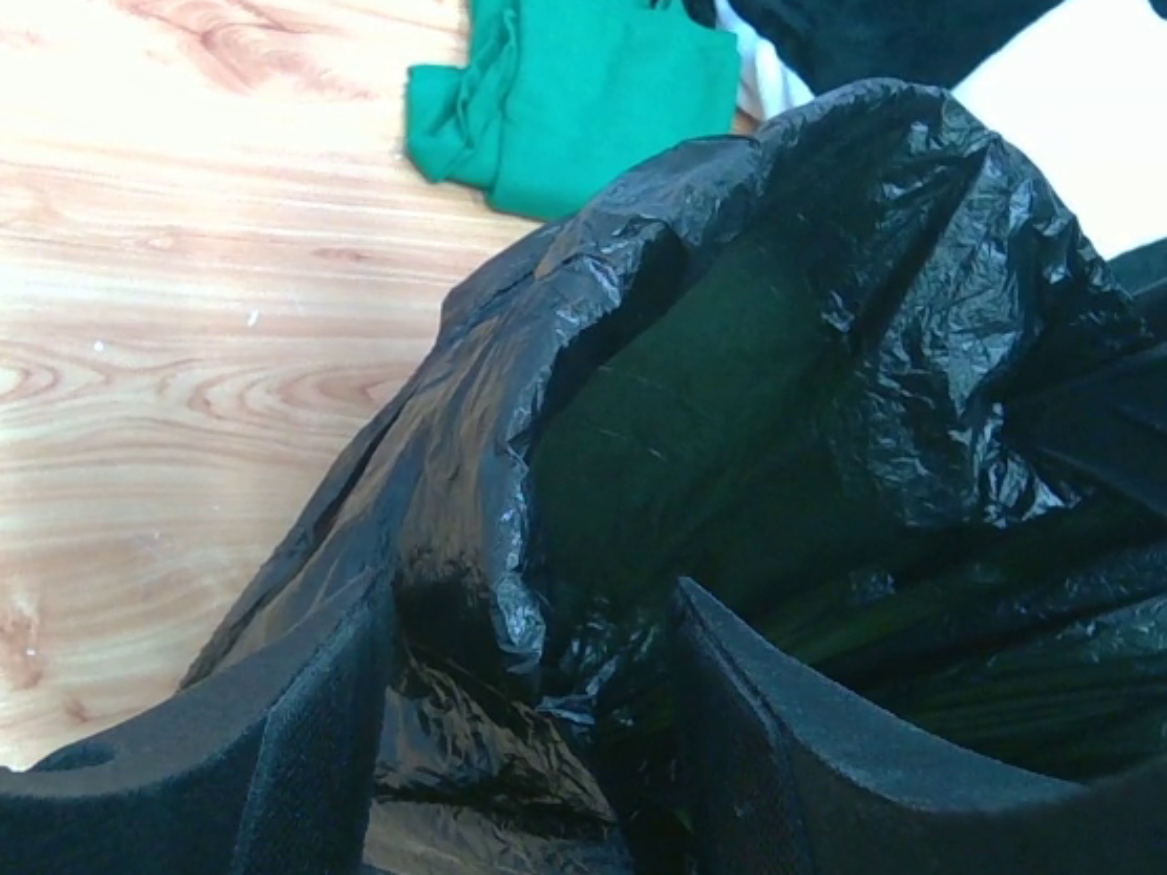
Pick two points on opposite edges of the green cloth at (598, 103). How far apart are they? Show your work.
True span ~ 17.8 cm
Endpoints: (424, 65), (727, 131)
Span in pixels = sqrt((727 - 424)**2 + (131 - 65)**2) = 310 px
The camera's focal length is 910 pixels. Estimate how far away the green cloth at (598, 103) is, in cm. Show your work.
Depth = focal length * true span / span in pixels = 910 * 17.8 / 310 = 52.3 cm
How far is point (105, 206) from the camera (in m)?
0.370
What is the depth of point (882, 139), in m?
0.211
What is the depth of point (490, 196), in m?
0.468
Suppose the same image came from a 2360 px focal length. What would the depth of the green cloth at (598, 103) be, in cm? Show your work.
Depth = focal length * true span / span in pixels = 2360 * 17.8 / 310 = 135.5 cm
